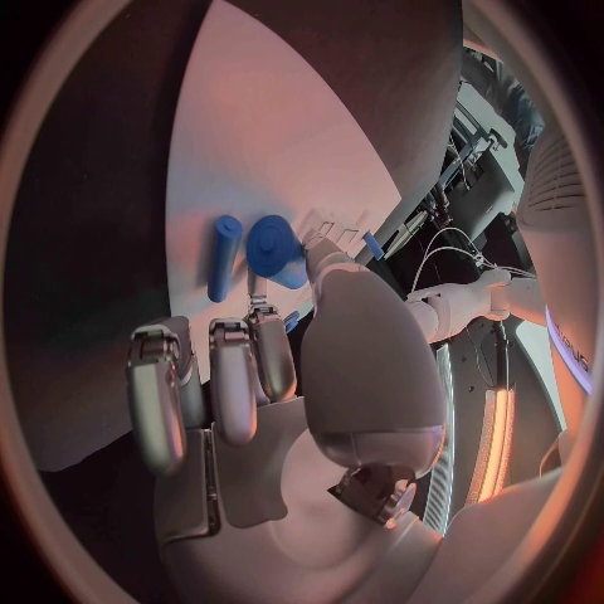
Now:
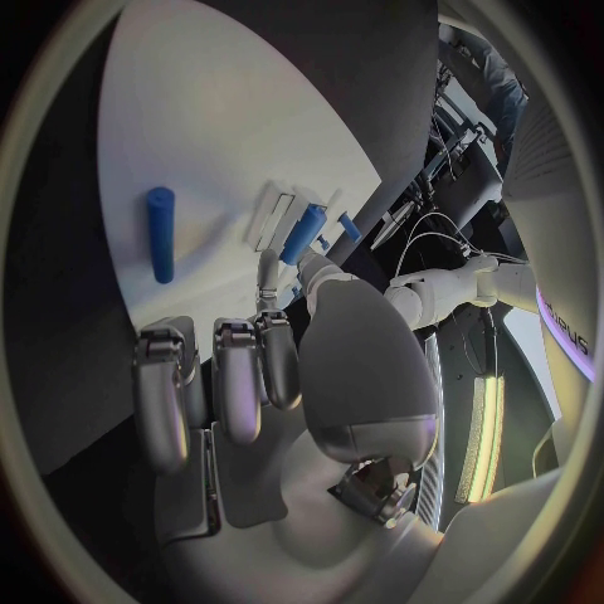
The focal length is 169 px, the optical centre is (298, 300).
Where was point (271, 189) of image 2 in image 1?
[313, 216]
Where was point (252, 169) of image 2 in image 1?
[301, 198]
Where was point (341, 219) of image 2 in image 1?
[365, 236]
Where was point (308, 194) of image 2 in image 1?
[344, 219]
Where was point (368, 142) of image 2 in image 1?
[394, 167]
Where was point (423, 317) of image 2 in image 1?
[439, 331]
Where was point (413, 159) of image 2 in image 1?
[430, 174]
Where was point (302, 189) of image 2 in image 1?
[339, 215]
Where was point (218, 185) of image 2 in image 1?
[271, 213]
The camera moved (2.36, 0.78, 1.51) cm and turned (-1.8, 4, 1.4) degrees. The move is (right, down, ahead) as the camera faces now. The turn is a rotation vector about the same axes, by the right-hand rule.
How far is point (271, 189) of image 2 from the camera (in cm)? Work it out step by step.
In image 1: (313, 216)
Lens distortion: too large to triangulate
Estimated depth ~ 12.1 cm
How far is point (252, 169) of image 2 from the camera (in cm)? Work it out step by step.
In image 1: (301, 198)
Lens distortion: too large to triangulate
Estimated depth ~ 10.0 cm
